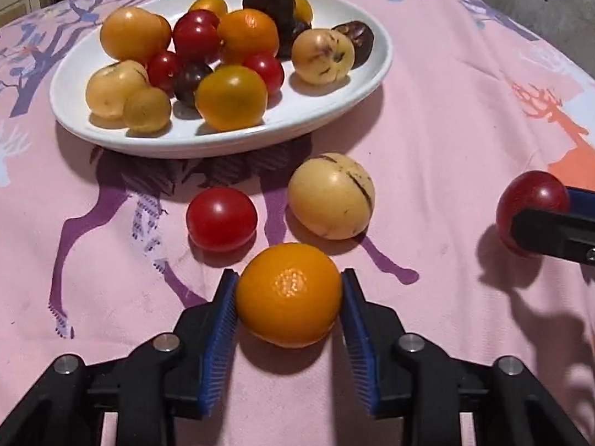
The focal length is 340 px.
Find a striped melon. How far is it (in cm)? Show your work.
Pixel: (331, 195)
Opposite edges: (291, 177), (372, 215)
Span in pixels = √((372 − 291)² + (215 − 177)²) = 89 px
True span ≈ 3.9 cm
Depth = focal length × true span / span in pixels = 340 × 3.9 / 89 = 14.9 cm
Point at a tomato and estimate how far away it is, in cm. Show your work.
Pixel: (221, 219)
Opposite edges: (185, 220), (257, 220)
Span in pixels = 257 − 185 = 72 px
True span ≈ 3.1 cm
Depth = focal length × true span / span in pixels = 340 × 3.1 / 72 = 14.6 cm
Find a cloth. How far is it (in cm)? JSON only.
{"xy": [430, 142], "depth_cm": 20.0}
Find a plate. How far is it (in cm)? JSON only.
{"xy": [348, 98], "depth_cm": 16.5}
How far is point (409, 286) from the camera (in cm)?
14.1
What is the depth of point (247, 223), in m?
0.14
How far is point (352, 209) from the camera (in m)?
0.14
